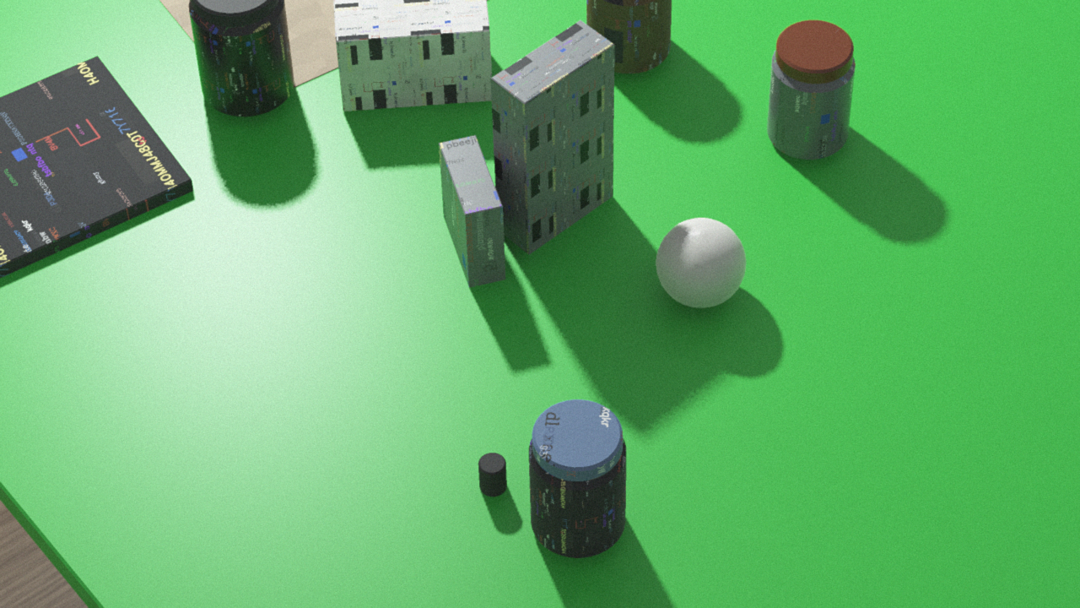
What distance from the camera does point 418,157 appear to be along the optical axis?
206.5 cm

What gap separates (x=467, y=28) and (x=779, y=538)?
0.493m

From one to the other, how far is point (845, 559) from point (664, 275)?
25.9 cm

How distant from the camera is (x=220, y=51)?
203.5 cm

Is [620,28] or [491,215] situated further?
[620,28]

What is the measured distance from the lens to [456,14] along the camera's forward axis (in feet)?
6.744

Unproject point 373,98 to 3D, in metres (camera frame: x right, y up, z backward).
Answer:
(-0.133, 0.164, -2.088)

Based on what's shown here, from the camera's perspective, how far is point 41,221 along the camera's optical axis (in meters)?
2.009

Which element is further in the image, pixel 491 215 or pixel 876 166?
pixel 876 166

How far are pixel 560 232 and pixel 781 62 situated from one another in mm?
212

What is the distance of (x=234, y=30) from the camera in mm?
2020

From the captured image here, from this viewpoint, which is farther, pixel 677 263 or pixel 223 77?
pixel 223 77

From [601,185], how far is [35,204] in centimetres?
43.6

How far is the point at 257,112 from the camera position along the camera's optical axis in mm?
2086

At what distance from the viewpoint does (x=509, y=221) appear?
1.990 m

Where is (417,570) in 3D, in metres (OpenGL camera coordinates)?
(-0.085, -0.183, -1.808)

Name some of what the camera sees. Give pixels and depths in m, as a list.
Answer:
- box [472,211]: 1.915 m
- ball [701,263]: 1.910 m

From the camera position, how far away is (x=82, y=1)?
218.8 cm
